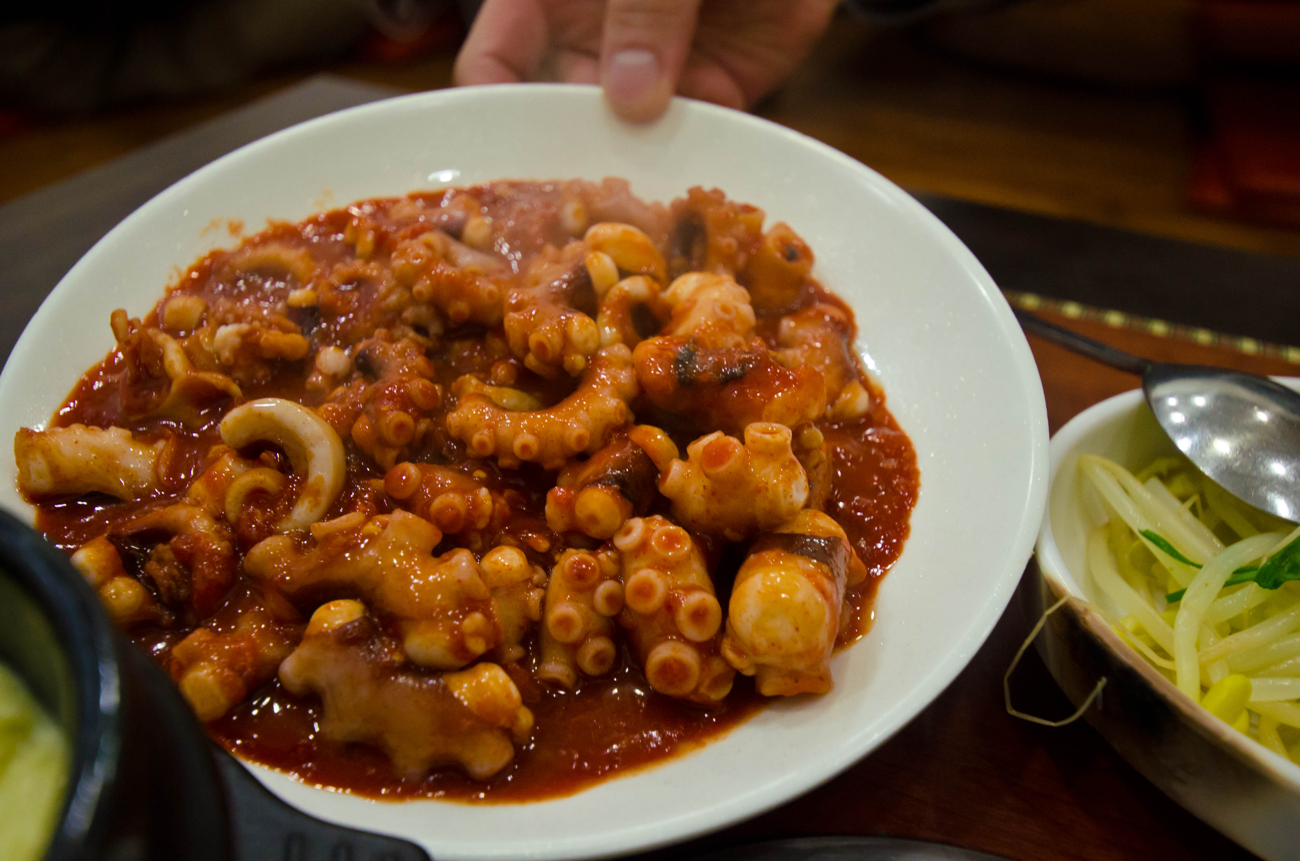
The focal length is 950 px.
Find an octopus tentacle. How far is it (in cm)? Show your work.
Location: (405, 697)
Endpoints: (295, 650), (514, 747)
Apparent span = √((514 − 295)² + (747 − 650)²) = 240 px
Actual span ≈ 4.5 cm
Depth = focal length × actual span / apparent span = 950 × 4.5 / 240 = 17.8 cm
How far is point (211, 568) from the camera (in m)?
0.20
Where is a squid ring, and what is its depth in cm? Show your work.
Location: (299, 449)
Endpoints: (251, 401), (333, 501)
Apparent span = √((333 − 251)² + (501 − 401)²) = 129 px
Actual span ≈ 2.9 cm
Depth = focal length × actual span / apparent span = 950 × 2.9 / 129 = 21.4 cm
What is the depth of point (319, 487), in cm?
21.0
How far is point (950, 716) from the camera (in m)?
0.21
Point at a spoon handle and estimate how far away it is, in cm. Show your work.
Location: (1080, 344)
Endpoints: (1012, 311), (1146, 371)
Apparent span = √((1146 − 1012)² + (371 − 311)²) = 147 px
Actual span ≈ 4.5 cm
Depth = focal length × actual span / apparent span = 950 × 4.5 / 147 = 29.1 cm
